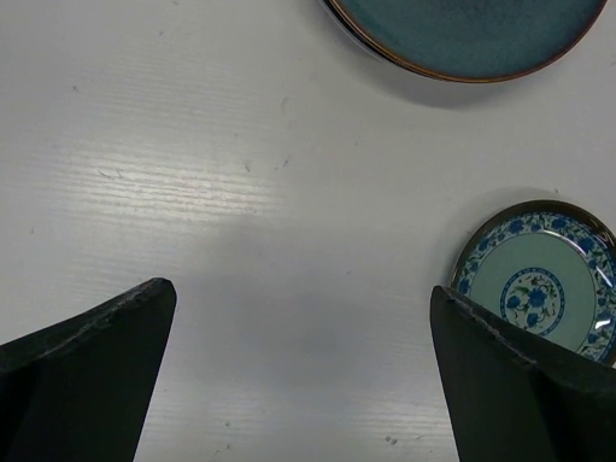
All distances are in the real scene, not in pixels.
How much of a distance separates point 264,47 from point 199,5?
0.161 feet

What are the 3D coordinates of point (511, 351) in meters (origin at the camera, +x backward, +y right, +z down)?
(-0.089, 0.039, 0.023)

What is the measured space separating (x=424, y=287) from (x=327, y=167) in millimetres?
110

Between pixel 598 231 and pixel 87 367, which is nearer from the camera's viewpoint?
pixel 87 367

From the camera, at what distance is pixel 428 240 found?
13.27 inches

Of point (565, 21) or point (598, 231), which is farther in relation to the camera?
point (598, 231)

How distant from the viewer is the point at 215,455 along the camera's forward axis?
0.32 meters

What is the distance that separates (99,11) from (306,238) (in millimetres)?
195

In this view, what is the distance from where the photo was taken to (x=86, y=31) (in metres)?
0.30

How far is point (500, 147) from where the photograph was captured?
1.131 ft

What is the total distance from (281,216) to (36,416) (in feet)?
0.81

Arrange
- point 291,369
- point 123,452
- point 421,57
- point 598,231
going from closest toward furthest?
1. point 123,452
2. point 421,57
3. point 291,369
4. point 598,231

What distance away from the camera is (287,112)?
1.051ft

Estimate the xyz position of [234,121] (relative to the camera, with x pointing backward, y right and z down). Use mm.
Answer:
(-315, -48, -72)

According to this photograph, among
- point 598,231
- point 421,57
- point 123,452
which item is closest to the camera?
point 123,452

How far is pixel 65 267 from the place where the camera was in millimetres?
300

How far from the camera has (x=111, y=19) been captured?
0.30 meters

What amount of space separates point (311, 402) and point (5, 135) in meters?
0.26

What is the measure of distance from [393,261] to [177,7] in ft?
0.72

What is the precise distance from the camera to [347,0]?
29.1 centimetres

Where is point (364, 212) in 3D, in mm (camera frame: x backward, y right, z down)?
(-330, 39, -12)

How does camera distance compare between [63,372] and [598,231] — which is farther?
[598,231]

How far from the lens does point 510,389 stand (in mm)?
85
